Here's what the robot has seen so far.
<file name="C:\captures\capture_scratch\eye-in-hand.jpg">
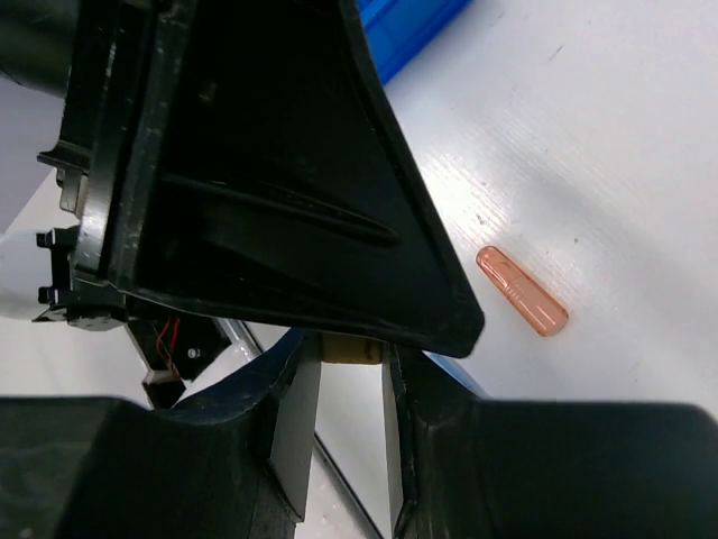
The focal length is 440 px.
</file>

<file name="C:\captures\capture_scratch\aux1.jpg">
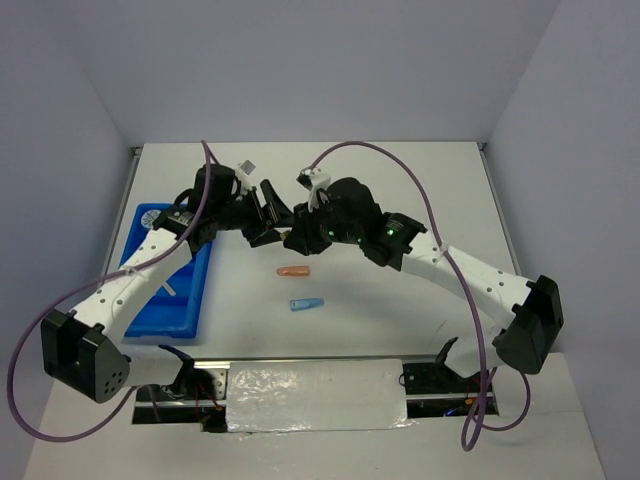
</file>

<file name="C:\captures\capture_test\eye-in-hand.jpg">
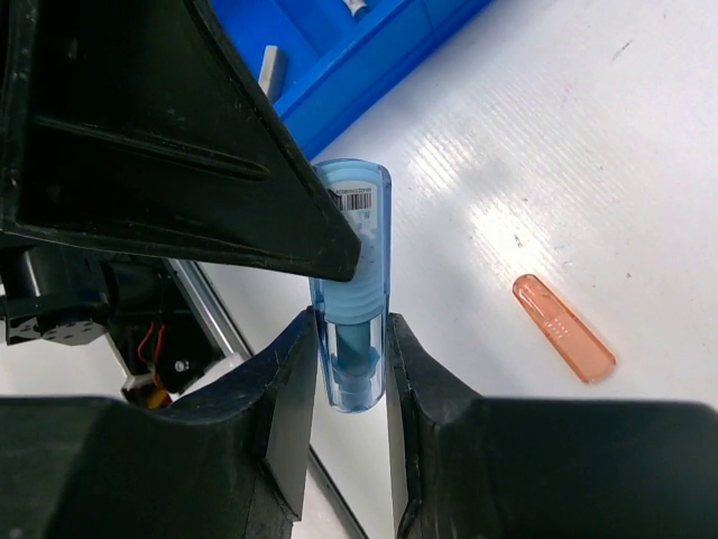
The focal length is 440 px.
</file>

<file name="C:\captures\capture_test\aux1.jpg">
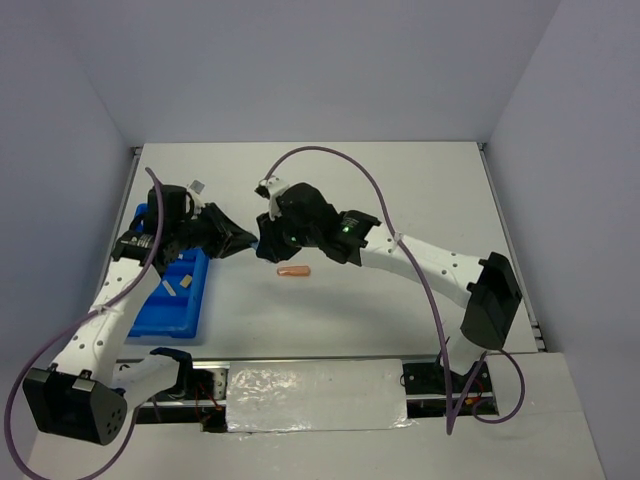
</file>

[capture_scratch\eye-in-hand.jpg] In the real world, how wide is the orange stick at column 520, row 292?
26 mm
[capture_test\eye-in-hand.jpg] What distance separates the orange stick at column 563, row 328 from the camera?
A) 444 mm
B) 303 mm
B)
